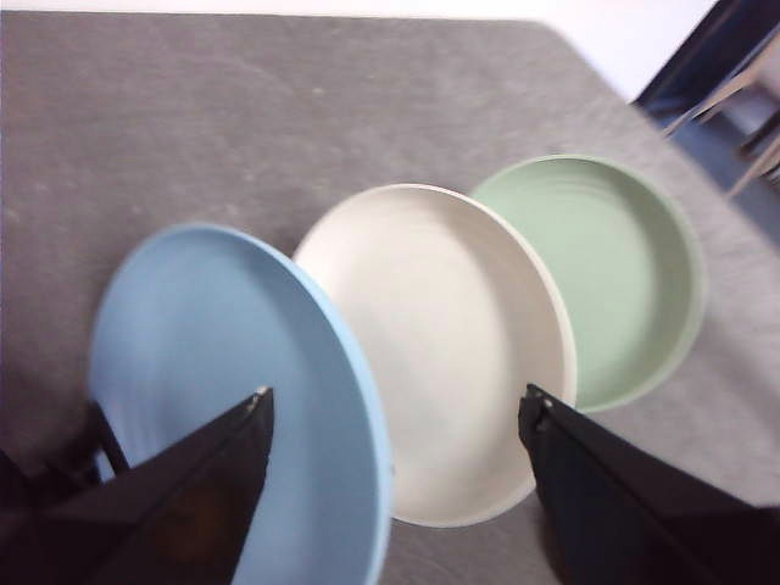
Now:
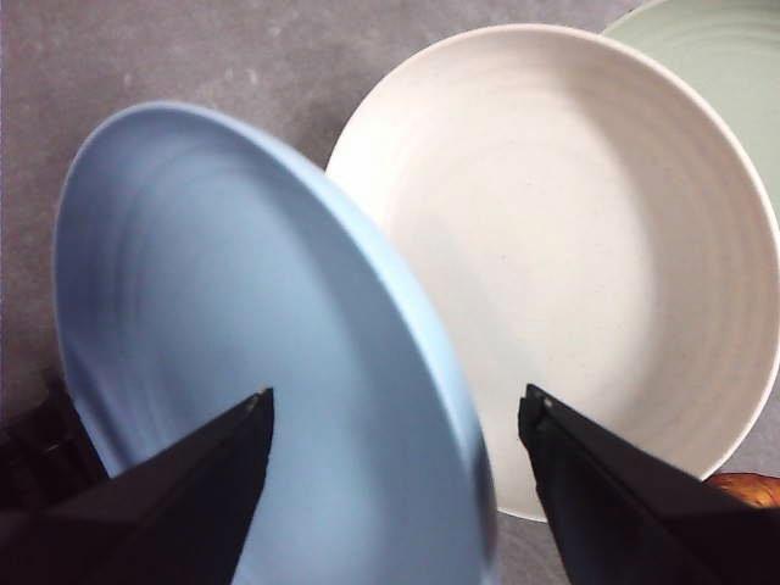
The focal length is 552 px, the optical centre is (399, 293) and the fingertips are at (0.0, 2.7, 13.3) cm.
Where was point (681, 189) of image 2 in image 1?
[519, 288]
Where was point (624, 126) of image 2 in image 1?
[485, 248]
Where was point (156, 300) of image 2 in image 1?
[172, 357]
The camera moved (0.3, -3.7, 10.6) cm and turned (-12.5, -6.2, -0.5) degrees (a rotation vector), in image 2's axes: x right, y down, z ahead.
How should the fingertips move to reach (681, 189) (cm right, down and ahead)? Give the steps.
Same point in image 1: (519, 288)
Lens distortion: small
Corrected for the turn = (519, 288) rotated by (12.5, 6.2, 0.5) degrees = (588, 165)
Parallax in x = 588 - 681 = -93 px
Pixels from centre = 588 - 399 = 189 px
Depth = (focal length × move right - pixels from centre × move ahead) / parallax = (552 × 0.3 - 189 × 10.6) / (-93) = (165.6 - 2003.4) / (-93) = -1837.8 / (-93) = 19.8 cm
Right of the camera = (x - centre x) × depth / focal length = (681 - 399) × 19.8 / 552 = 10.1 cm
Down from the camera = (y - centre y) × depth / focal length = (189 - 293) × 19.8 / 552 = -3.7 cm
From the fingertips = (right, down, depth) - fingertips = (10.1, -3.7, 19.8) - (0.0, 2.7, 13.3) = (10.1, -6.4, 6.5) cm
Would the fingertips close on that exact spot? no
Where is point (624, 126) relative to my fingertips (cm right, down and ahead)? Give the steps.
Same point in image 1: (485, 248)
Lens distortion: small
Corrected for the turn = (485, 248) rotated by (12.5, 6.2, 0.5) degrees = (554, 121)
Parallax in x = 554 - 624 = -70 px
Pixels from centre = 554 - 399 = 155 px
Depth = (focal length × move right - pixels from centre × move ahead) / parallax = (552 × 0.3 - 155 × 10.6) / (-70) = (165.6 - 1643) / (-70) = -1477.4 / (-70) = 21.1 cm
Right of the camera = (x - centre x) × depth / focal length = (624 - 399) × 21.1 / 552 = 8.6 cm
Down from the camera = (y - centre y) × depth / focal length = (126 - 293) × 21.1 / 552 = -6.4 cm
From the fingertips = (right, down, depth) - fingertips = (8.6, -6.4, 21.1) - (0.0, 2.7, 13.3) = (8.6, -9.1, 7.8) cm
Would the fingertips close on that exact spot? no
